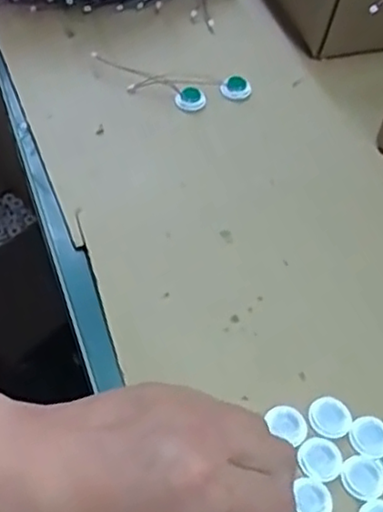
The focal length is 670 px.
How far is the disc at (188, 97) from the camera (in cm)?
51.2
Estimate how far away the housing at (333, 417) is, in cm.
36.6
